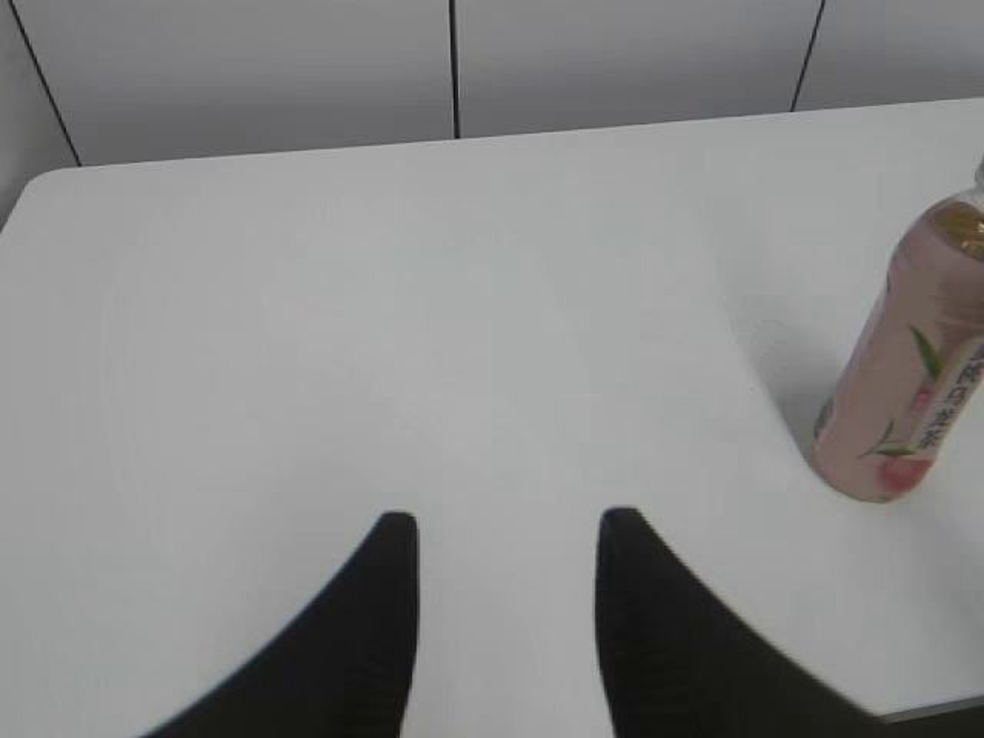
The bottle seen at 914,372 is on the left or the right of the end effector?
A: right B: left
A
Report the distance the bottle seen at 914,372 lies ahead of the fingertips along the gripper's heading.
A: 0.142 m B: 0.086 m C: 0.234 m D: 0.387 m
C
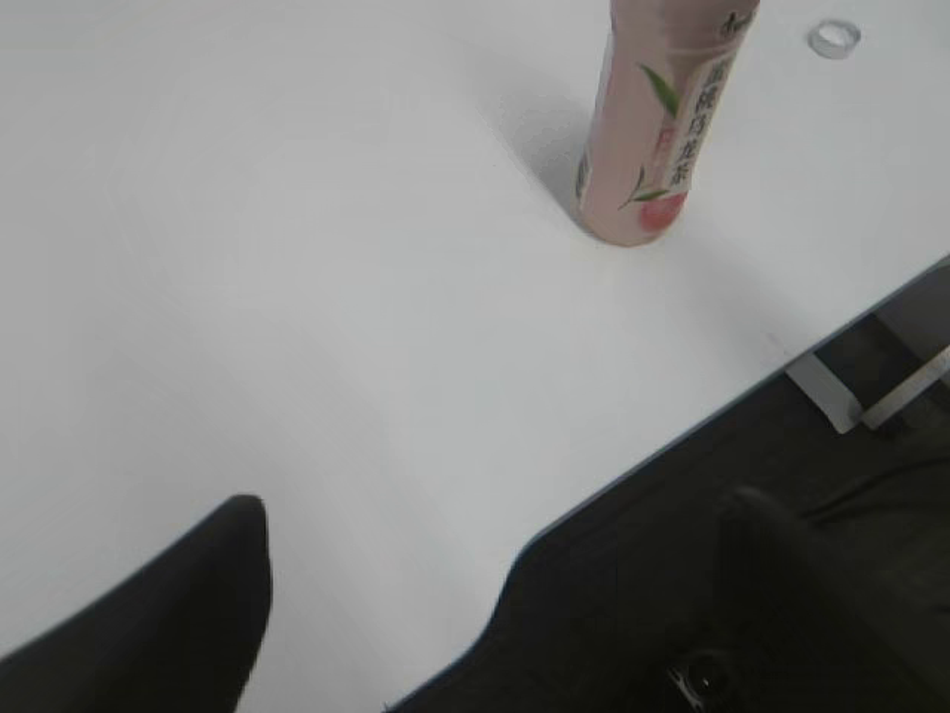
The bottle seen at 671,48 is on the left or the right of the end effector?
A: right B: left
A
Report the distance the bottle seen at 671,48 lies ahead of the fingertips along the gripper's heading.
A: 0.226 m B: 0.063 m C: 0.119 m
A
